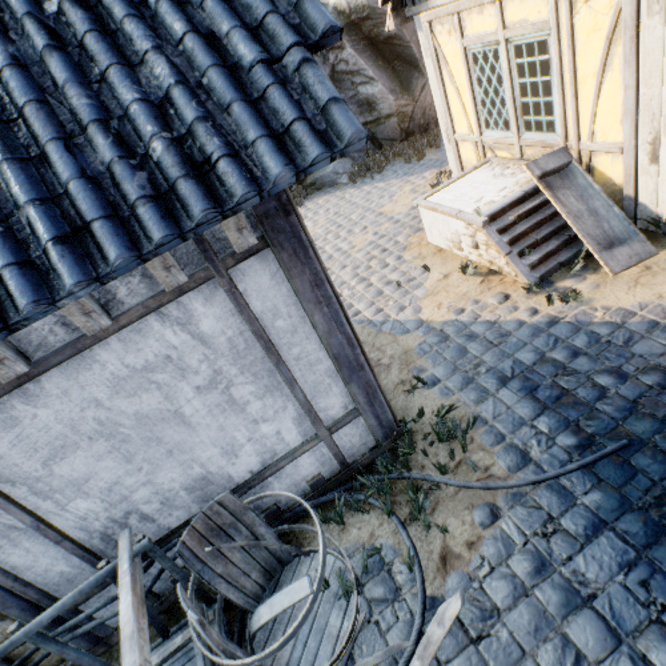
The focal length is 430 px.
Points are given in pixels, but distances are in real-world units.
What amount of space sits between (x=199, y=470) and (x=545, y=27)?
20.1 ft

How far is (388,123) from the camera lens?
37.0 ft

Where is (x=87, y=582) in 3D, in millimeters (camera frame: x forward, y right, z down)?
(3142, -1706, 1740)

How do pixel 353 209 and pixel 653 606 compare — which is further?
pixel 353 209

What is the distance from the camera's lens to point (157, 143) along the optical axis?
5.98ft

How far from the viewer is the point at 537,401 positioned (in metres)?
3.97

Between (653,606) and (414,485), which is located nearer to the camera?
(653,606)

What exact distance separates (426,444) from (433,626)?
151 centimetres

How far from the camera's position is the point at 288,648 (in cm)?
326

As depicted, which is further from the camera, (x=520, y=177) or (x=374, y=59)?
(x=374, y=59)

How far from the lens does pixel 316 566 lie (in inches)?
143

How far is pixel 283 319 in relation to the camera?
10.6ft

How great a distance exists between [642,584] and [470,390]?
6.77 feet

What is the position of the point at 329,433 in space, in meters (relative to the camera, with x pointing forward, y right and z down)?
(3.85, -0.02, 0.89)

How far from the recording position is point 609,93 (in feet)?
15.3

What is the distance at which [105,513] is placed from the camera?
11.0 feet

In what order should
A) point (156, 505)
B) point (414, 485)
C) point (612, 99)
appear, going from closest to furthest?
point (156, 505) → point (414, 485) → point (612, 99)

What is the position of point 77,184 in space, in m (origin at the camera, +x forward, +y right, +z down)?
(1.78, -1.03, -0.61)

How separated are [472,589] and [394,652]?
67cm

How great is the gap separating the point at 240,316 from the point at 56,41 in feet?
5.70

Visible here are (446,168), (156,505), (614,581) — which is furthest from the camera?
(446,168)

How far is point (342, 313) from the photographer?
3.40 m

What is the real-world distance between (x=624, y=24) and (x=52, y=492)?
6.56 meters
